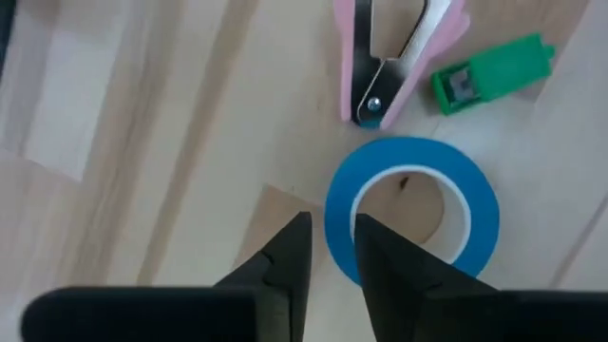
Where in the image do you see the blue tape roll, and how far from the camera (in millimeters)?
(411, 211), 134 millimeters

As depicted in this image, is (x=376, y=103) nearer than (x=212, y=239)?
Yes

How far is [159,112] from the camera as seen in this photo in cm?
14.4

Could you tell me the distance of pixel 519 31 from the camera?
0.119 m

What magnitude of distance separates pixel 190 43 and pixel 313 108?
0.206ft

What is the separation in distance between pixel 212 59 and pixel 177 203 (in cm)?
6.9

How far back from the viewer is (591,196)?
123 millimetres

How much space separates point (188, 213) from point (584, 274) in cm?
17.4

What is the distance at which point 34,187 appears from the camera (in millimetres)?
159

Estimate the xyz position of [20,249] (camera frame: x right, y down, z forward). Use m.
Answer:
(-0.152, 0.041, 0.165)

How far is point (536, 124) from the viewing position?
0.122 metres

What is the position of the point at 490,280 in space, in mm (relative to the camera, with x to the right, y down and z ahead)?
(81, 47, 133)

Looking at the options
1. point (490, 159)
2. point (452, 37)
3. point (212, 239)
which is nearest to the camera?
point (452, 37)

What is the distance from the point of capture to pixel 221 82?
0.452 ft

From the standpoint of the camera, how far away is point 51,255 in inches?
6.40

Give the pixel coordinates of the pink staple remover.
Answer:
[391, 58]

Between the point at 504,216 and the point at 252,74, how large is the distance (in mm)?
123

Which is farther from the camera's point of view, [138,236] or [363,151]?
[138,236]

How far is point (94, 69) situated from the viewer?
145mm
